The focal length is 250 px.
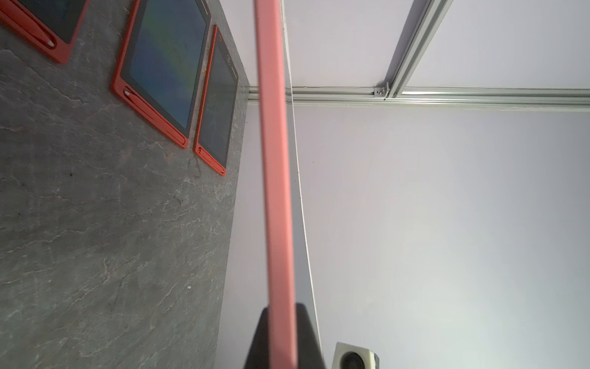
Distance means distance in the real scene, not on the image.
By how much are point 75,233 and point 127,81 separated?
137 millimetres

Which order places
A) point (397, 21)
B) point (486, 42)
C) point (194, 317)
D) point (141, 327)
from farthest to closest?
1. point (486, 42)
2. point (397, 21)
3. point (194, 317)
4. point (141, 327)

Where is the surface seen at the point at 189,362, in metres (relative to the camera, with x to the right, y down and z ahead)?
(-0.176, 0.275, 0.415)

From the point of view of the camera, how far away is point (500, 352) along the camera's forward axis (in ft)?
1.991

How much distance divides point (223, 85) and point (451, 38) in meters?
0.477

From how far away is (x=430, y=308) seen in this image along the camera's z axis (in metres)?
0.628

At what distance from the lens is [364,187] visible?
0.688m

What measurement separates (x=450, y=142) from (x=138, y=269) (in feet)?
2.473

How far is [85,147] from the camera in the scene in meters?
0.193

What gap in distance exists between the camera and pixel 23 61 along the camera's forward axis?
0.145 meters

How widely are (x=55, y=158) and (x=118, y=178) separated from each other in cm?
6.3

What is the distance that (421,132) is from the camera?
0.714m

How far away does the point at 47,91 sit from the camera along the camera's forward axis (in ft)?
0.527

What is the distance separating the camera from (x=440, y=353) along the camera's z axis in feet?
1.996

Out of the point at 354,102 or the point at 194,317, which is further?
the point at 354,102

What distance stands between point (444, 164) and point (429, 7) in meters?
0.377

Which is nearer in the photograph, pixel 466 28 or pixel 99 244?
pixel 99 244

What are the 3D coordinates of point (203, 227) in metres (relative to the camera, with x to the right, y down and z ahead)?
(-0.162, 0.070, 0.435)

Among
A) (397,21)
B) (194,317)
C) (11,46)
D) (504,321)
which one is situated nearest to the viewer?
(11,46)

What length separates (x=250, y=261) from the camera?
2.052 feet

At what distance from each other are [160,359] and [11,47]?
34.7cm

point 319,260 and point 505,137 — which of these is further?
point 505,137

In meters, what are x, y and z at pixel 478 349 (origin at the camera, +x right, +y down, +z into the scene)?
(0.404, 0.344, 0.609)
